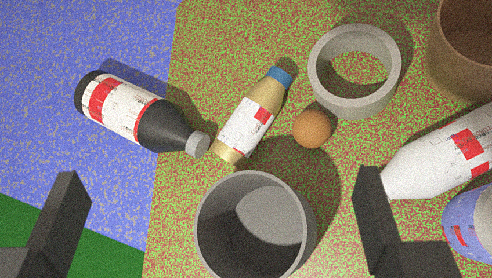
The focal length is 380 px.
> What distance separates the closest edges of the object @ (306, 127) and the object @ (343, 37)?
8 mm
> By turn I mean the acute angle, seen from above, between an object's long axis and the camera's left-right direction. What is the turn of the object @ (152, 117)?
28°
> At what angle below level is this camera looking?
69°
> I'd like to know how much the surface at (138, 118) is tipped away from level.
7°
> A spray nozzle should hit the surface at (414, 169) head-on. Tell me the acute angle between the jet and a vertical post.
25°
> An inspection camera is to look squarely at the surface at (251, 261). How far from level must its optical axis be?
90°
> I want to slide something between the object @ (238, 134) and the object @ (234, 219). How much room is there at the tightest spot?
21 mm
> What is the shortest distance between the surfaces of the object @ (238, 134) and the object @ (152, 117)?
6 mm
